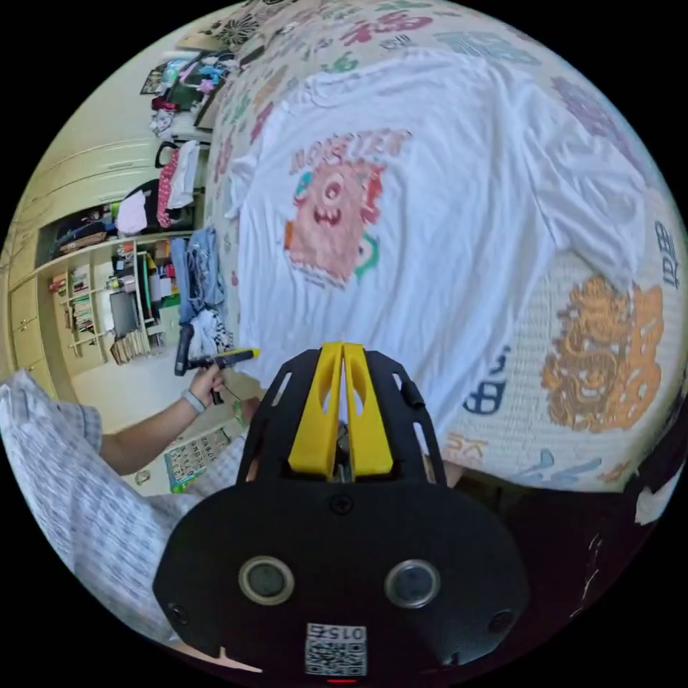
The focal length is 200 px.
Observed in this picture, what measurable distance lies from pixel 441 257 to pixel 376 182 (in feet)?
0.364

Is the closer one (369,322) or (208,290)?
(369,322)

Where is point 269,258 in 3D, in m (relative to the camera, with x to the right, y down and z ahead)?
(-0.132, -0.163, 0.331)

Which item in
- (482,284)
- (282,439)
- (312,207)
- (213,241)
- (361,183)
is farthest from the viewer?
(213,241)

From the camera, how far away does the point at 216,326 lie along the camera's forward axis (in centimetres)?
56.9

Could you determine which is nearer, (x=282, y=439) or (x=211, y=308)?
(x=282, y=439)

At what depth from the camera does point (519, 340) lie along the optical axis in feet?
0.449

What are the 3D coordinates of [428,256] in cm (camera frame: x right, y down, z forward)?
(8.2, -8.7, 16.9)

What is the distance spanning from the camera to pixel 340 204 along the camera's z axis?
210 mm

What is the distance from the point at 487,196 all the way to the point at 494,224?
27 mm

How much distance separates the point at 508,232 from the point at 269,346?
417 mm

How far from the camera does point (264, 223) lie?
1.047 feet

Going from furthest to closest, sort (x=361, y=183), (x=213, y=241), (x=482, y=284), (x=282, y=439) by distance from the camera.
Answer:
(x=213, y=241), (x=361, y=183), (x=482, y=284), (x=282, y=439)

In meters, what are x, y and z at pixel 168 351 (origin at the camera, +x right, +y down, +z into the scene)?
(-2.041, 0.034, 1.850)

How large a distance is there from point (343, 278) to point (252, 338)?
31.0 cm

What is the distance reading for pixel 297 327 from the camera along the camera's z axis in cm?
32.4

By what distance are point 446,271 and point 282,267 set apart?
0.253m

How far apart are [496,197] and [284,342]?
0.366 meters

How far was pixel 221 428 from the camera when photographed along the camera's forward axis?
1699mm

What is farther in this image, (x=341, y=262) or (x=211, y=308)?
(x=211, y=308)

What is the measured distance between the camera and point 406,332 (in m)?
0.207

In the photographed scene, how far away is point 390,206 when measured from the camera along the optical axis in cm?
17.5

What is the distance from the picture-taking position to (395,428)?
69mm
